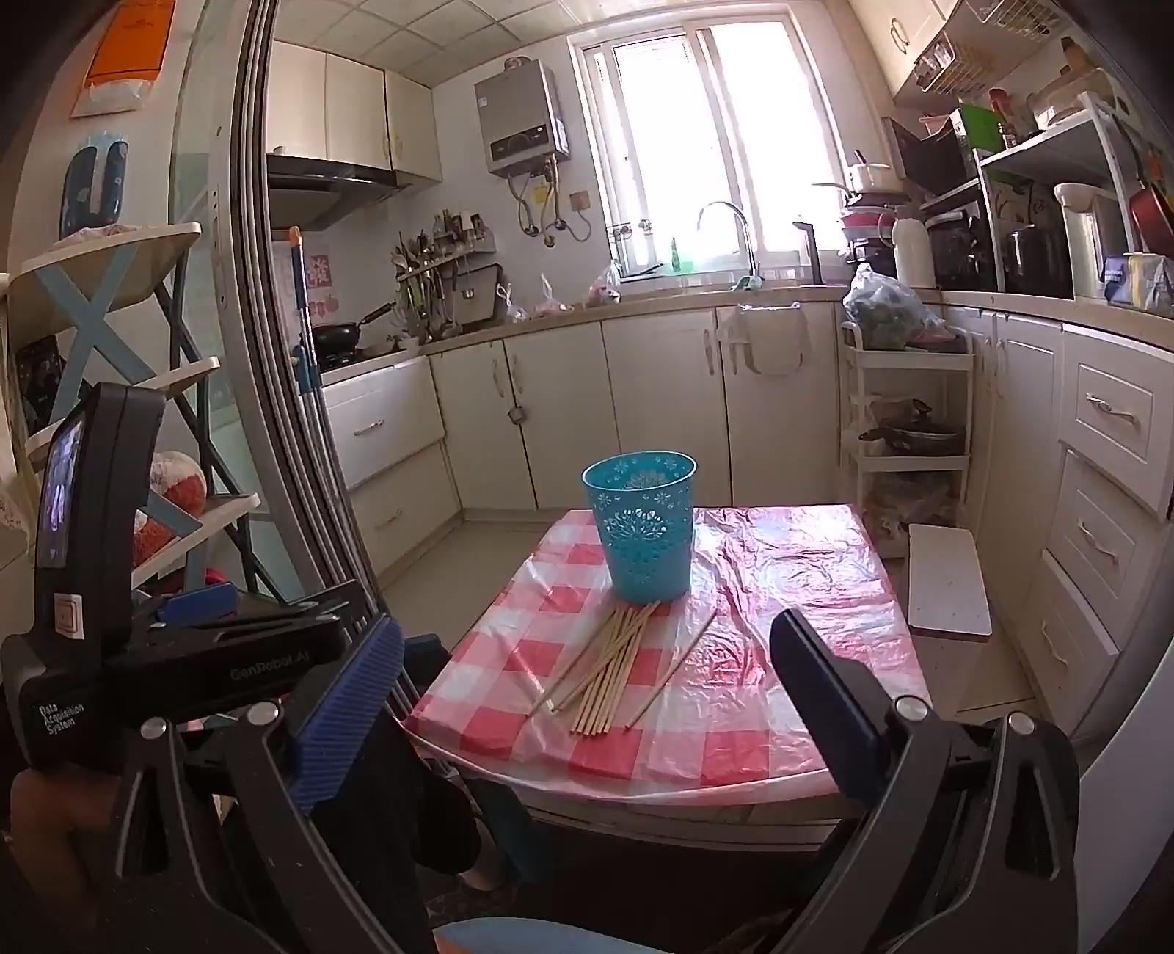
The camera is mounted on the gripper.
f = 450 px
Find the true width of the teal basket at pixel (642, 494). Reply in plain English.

Approximately 10.5 cm.

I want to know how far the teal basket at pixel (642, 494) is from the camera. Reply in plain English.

Close to 46.6 cm.

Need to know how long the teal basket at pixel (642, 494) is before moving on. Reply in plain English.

I'd say 18.9 cm.

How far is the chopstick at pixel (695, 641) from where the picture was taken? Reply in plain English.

Roughly 45.3 cm from the viewpoint.

